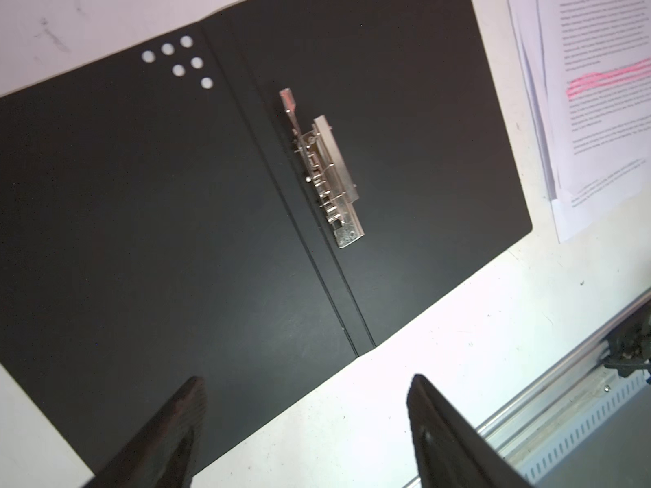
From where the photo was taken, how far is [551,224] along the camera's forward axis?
0.35 meters

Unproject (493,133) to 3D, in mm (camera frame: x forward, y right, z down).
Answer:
(307, 177, -110)

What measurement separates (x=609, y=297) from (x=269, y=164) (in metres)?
0.49

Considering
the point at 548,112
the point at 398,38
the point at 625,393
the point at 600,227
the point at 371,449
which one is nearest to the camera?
the point at 398,38

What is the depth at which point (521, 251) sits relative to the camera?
342 millimetres

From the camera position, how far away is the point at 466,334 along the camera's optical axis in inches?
12.89

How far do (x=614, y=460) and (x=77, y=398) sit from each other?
700mm

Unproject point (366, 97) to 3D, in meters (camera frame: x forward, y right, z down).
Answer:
(0.251, 0.036, -0.124)

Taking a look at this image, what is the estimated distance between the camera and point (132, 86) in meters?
0.18

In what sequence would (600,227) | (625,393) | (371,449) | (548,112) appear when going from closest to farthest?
(371,449) → (548,112) → (600,227) → (625,393)

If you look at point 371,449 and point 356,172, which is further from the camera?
point 371,449

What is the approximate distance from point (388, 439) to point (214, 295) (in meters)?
0.24

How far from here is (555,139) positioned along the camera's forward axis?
0.34 meters

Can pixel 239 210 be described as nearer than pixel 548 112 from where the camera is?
Yes

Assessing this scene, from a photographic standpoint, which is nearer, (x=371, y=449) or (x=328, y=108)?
(x=328, y=108)

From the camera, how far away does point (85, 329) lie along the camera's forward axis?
191 millimetres

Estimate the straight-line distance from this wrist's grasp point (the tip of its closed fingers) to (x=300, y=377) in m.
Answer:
0.18

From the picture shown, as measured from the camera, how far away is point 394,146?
266 mm

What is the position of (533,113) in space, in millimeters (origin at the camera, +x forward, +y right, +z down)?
(324, 229, -136)

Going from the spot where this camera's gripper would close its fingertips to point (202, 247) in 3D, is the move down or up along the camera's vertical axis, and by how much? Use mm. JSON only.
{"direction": "up", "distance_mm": 47}

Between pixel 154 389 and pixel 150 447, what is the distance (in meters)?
0.19

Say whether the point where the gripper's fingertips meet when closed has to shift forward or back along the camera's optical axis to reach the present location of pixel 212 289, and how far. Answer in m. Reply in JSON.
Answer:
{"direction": "forward", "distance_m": 0.127}

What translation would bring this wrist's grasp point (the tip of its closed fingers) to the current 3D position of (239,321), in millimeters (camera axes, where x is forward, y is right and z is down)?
(137, -66, 13)

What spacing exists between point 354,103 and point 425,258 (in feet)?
0.52

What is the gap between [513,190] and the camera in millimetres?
326

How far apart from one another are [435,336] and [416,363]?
3.5 cm

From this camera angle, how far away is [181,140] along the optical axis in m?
0.20
